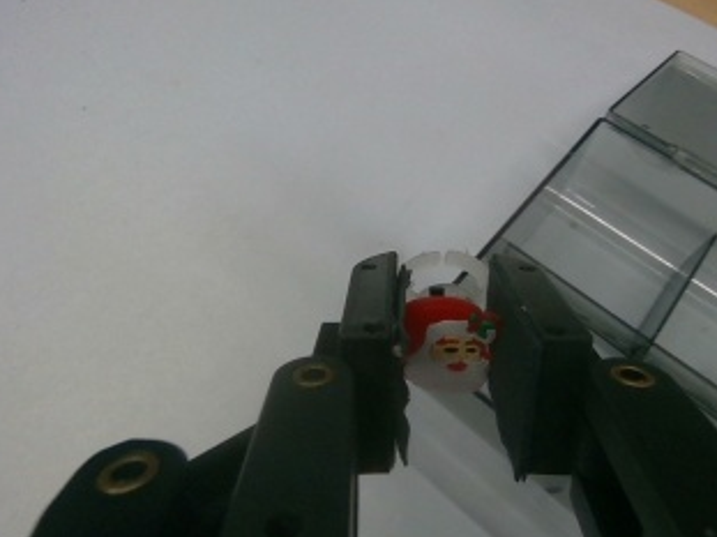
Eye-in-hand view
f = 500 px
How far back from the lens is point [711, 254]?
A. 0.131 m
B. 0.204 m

B

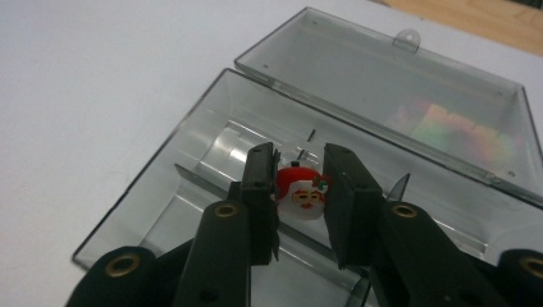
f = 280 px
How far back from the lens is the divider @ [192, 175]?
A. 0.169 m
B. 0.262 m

A

